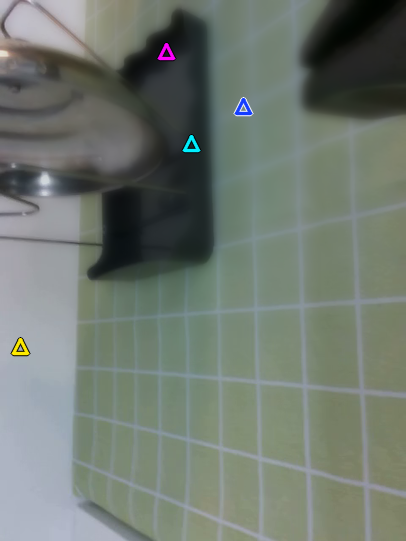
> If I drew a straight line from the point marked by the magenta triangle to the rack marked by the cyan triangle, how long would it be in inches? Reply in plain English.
~5.2 inches
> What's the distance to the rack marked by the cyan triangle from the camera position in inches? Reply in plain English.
Close to 15.4 inches.
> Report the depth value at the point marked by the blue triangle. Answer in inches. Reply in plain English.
Its depth is about 14.9 inches.
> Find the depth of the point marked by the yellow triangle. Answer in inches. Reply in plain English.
21.6 inches or so.
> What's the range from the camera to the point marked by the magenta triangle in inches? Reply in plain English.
The depth is 18.5 inches.
